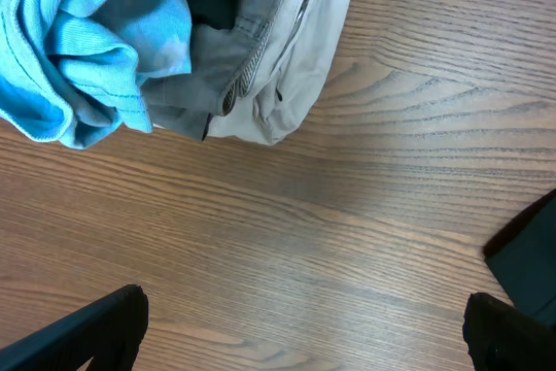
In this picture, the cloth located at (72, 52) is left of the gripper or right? Going by the photo, left.
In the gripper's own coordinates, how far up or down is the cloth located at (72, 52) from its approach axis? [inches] It's 2.5 in up.
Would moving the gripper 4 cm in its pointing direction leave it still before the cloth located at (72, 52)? Yes
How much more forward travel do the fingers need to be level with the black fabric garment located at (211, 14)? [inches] Approx. 4.6 in.
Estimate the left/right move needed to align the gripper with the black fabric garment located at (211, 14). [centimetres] Approximately 4.8 cm to the left.
